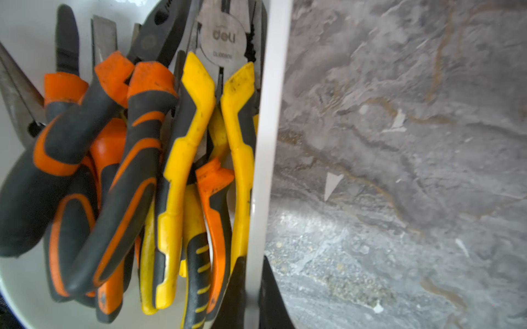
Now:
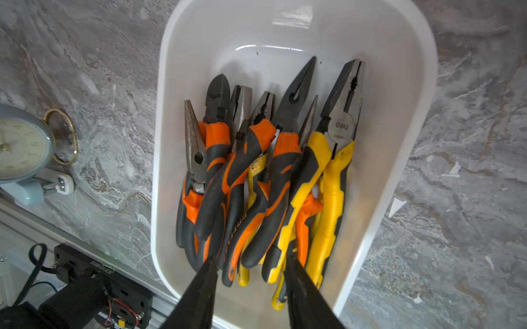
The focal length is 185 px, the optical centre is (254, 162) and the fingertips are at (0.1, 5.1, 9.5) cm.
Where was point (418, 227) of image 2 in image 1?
[364, 209]
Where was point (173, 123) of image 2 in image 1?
out of view
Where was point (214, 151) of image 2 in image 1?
[48, 114]
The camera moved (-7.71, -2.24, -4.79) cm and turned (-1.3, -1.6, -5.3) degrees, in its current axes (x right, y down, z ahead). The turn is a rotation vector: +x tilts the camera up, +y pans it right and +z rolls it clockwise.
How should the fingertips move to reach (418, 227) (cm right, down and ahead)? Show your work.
In image 1: (364, 209)
Lens distortion: small
With the camera's turn undone = (364, 209) rotated by (1.3, 1.6, 5.3) degrees = (366, 216)
Parallax in x = 366 - 418 = -52 px
Pixels from centre = 366 - 254 = 112 px
Depth = (focal length * move right - pixels from centre * move ahead) / parallax = (185 * (-7.71) - 112 * (-4.79)) / (-52) = (-1426.35 - (-536.48)) / (-52) = -889.87 / (-52) = 17.1 cm
Right of the camera ≈ 15.3 cm
Down from the camera ≈ 5.6 cm
Offset = (right, down, depth) - fingertips = (15.3, 5.6, 17.1) - (0.1, 5.1, 9.5) = (15.2, 0.5, 7.6) cm
Would the fingertips close on that exact spot? no
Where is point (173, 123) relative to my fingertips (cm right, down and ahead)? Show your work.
In image 1: out of view, so can't triangulate
Depth by eye ≈ 14.5 cm
Right of the camera ≈ -6.3 cm
Down from the camera ≈ -2.9 cm
Offset = (right, down, depth) - fingertips = (-6.3, -2.9, 14.5) - (0.1, 5.1, 9.5) = (-6.4, -8.0, 5.0) cm
Would the fingertips close on that exact spot? no
